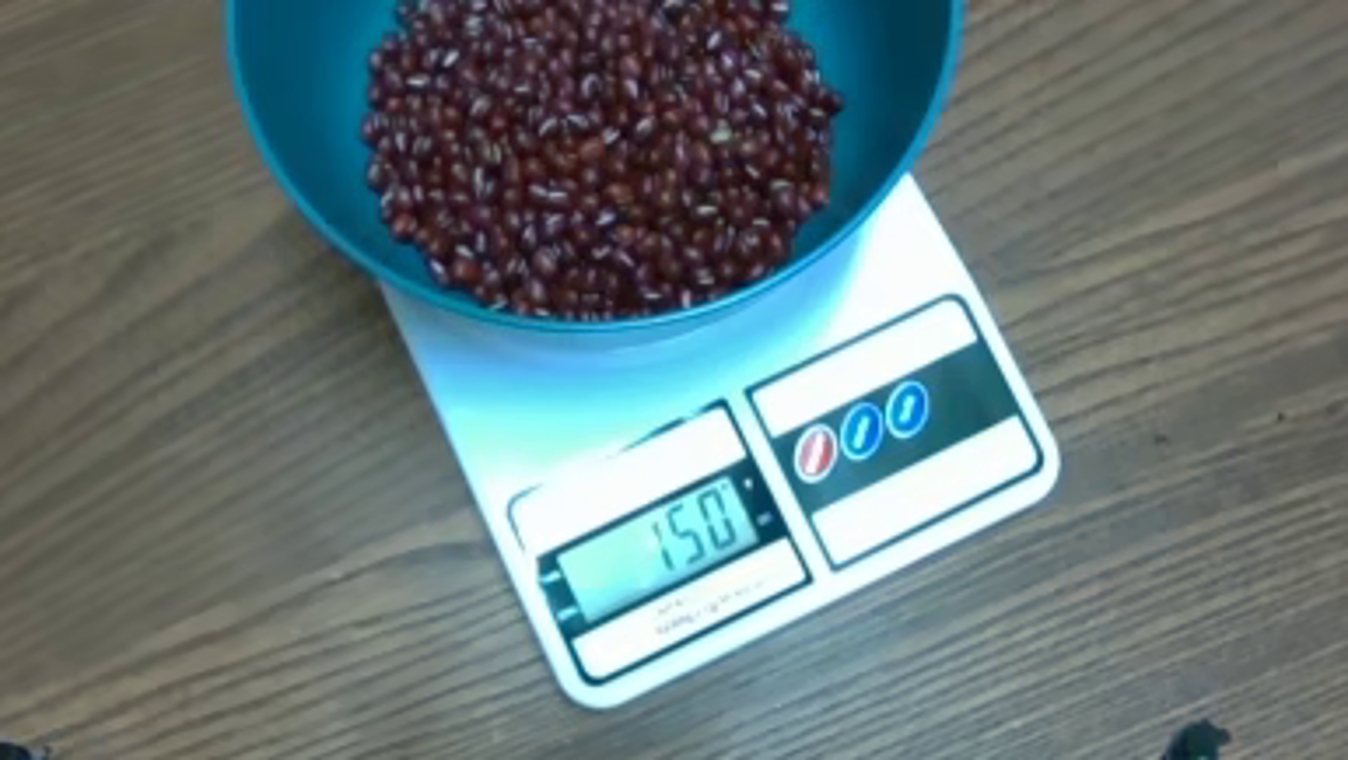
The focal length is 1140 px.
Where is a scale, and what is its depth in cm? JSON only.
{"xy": [530, 432], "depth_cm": 31.6}
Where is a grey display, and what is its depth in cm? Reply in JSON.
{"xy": [670, 537], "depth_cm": 31.2}
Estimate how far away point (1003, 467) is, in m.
0.315
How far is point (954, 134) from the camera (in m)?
0.357
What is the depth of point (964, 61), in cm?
36.3
